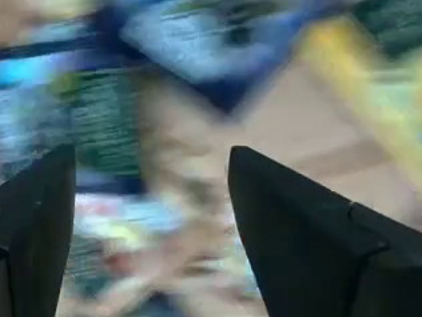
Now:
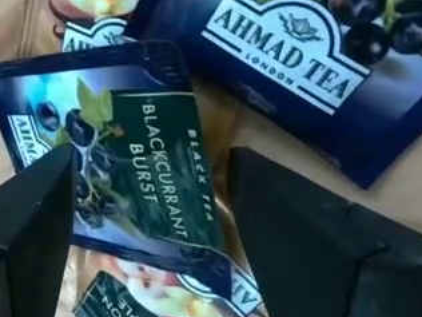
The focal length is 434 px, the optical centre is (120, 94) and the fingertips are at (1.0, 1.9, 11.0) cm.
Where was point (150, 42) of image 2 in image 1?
[107, 34]
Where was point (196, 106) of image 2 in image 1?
[132, 82]
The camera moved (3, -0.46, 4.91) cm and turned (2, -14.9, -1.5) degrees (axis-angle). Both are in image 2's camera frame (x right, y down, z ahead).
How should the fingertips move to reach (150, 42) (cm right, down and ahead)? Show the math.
Match in image 1: (107, 34)
Lens distortion: small
Without the rotation = (107, 34) rotated by (-2, 14.9, 1.5) degrees = (223, 49)
Shift in x = 223 - 150 = 73 px
Pixels from centre = 223 - 120 = 103 px
Depth = (focal length * move right - pixels from centre * move ahead) / shift = (434 * 3 - 103 * 4.91) / 73 = (1302 - 505.73) / 73 = 796.27 / 73 = 10.9 cm
Right of the camera = (x - centre x) * depth / focal length = (150 - 120) * 10.9 / 434 = 0.8 cm
Down from the camera = (y - centre y) * depth / focal length = (42 - 94) * 10.9 / 434 = -1.3 cm
From the fingertips = (right, down, depth) - fingertips = (0.8, -1.3, 10.9) - (1.0, 1.9, 11.0) = (-0.2, -3.2, -0.1) cm
Between the fingers? no
